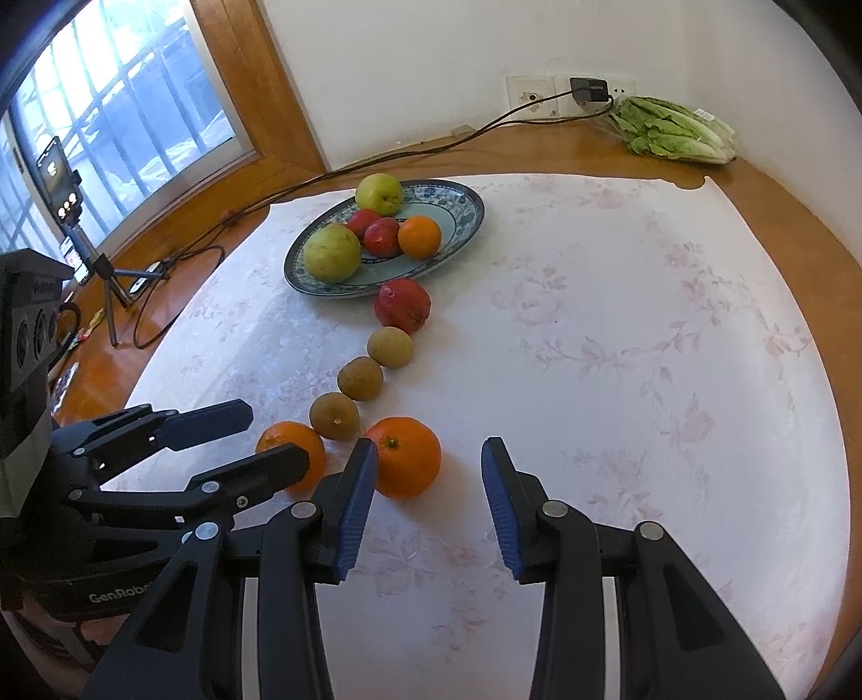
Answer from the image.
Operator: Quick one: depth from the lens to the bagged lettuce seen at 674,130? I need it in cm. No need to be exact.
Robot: about 28 centimeters
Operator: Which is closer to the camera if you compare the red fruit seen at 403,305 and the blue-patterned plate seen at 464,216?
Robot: the red fruit
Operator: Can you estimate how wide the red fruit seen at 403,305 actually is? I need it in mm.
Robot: about 34 millimeters
